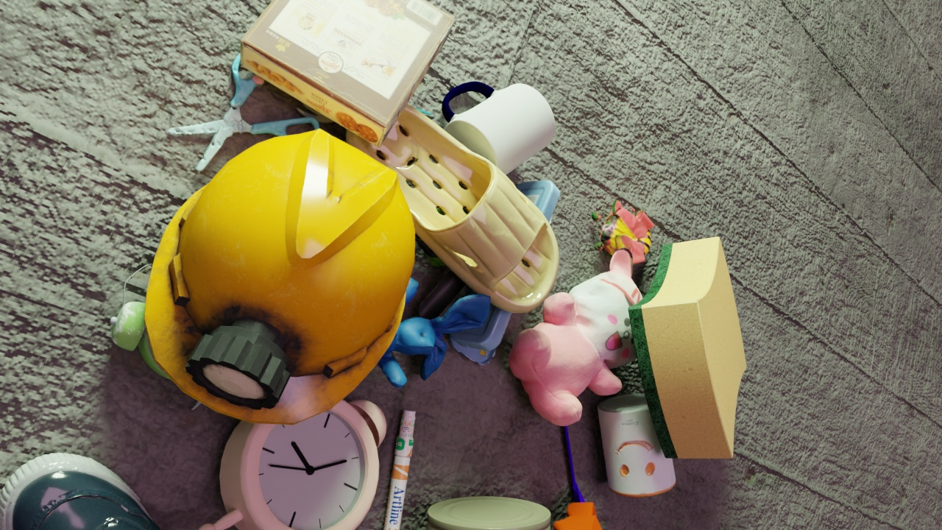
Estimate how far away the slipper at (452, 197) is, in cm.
64.9
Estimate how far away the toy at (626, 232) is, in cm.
87.6
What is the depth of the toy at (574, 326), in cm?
79.6
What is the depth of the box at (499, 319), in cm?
75.3
